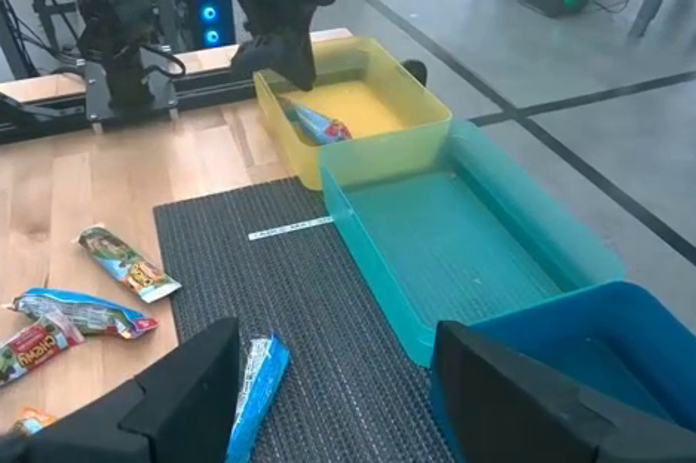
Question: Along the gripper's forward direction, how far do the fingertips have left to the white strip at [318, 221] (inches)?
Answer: 16.6 inches ahead.

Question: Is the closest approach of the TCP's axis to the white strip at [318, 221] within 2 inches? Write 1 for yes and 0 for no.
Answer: 0

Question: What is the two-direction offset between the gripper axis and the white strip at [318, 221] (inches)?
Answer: It's 0.8 inches to the right and 3.4 inches down in the gripper's frame.

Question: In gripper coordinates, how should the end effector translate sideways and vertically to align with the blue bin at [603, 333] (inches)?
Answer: Aligning the claw with the blue bin at [603, 333] in the gripper's frame takes 10.1 inches to the right and 5.6 inches down.

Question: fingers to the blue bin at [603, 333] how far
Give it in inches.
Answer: Looks like 15.6 inches.

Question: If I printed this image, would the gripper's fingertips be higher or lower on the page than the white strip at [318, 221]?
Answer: In the image, the gripper's fingertips appear lower than the white strip at [318, 221].

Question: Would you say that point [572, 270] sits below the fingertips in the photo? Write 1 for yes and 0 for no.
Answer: 0.

